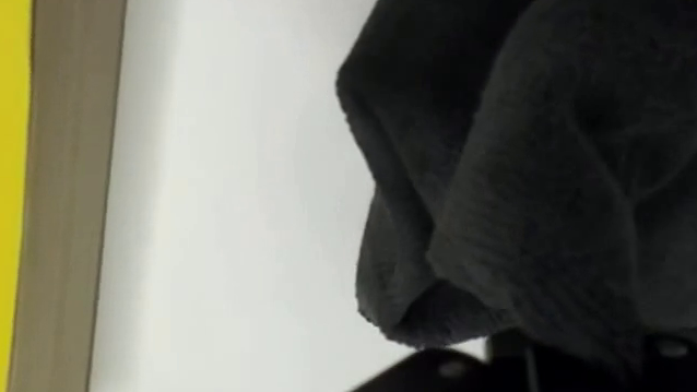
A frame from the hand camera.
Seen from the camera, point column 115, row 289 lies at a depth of 0.267 m.
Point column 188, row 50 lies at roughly 0.239 m from the camera.
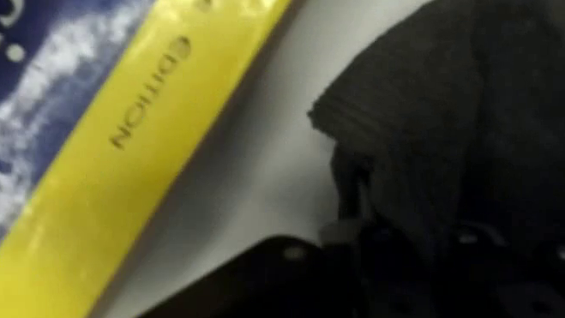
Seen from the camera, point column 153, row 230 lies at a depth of 0.148 m.
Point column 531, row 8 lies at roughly 0.141 m from the camera.
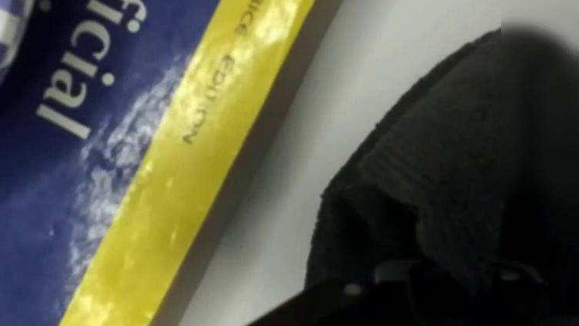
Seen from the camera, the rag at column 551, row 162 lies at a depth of 0.142 m.
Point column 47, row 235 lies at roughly 0.171 m from the camera.
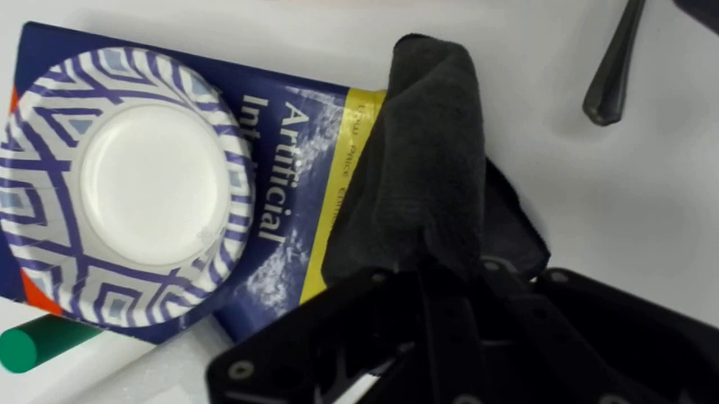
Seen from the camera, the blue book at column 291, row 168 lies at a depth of 0.240 m.
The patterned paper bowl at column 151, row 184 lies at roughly 0.254 m from the camera.
